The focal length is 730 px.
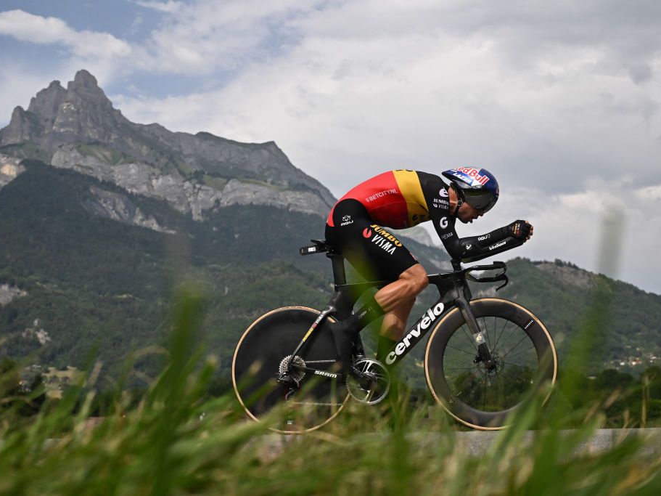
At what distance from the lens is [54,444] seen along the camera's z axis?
190 cm

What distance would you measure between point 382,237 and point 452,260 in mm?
625

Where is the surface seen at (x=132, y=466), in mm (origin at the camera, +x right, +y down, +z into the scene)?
(-379, 418, 1383)

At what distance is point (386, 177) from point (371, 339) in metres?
4.20

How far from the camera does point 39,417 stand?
77.0 inches

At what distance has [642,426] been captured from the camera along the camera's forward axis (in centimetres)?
321

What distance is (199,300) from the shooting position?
765mm

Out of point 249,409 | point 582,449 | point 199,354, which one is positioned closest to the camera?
point 199,354

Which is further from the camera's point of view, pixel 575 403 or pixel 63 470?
pixel 63 470

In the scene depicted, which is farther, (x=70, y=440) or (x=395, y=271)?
(x=395, y=271)

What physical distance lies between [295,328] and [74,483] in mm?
4952

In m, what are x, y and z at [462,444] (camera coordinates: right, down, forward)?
(0.35, 0.52, 1.95)

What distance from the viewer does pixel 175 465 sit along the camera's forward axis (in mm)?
1250

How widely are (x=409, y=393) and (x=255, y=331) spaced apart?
389 centimetres

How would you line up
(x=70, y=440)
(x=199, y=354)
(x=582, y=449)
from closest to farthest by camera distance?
(x=199, y=354) → (x=70, y=440) → (x=582, y=449)

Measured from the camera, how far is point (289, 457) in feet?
6.08

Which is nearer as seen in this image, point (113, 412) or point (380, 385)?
point (113, 412)

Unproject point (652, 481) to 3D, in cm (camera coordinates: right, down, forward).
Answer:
(52, 38, 118)

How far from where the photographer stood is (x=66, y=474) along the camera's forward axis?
55.0 inches

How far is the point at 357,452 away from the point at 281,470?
434 mm

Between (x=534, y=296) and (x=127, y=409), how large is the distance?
281 centimetres

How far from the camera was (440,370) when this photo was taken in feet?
19.1

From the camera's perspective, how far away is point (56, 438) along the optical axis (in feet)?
7.39
